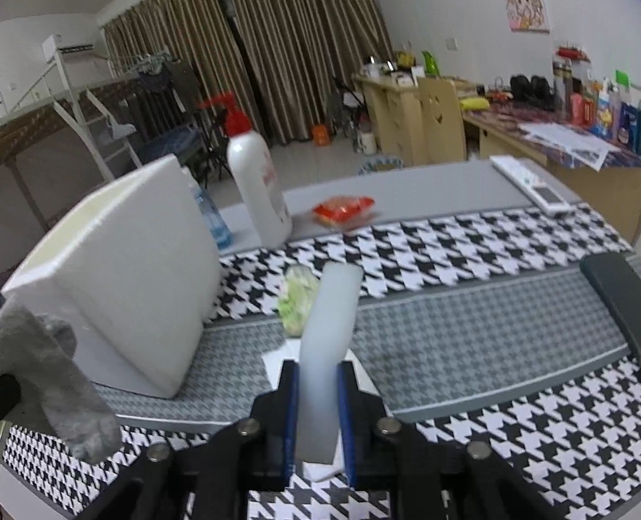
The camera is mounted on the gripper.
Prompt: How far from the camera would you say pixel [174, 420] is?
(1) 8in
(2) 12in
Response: (1) 8in

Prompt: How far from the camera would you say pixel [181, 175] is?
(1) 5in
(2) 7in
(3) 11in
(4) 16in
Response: (3) 11in

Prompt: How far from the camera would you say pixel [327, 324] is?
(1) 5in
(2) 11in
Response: (1) 5in

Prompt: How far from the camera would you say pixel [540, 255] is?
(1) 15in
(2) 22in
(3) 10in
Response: (3) 10in

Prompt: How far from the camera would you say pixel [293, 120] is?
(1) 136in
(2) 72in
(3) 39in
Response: (1) 136in

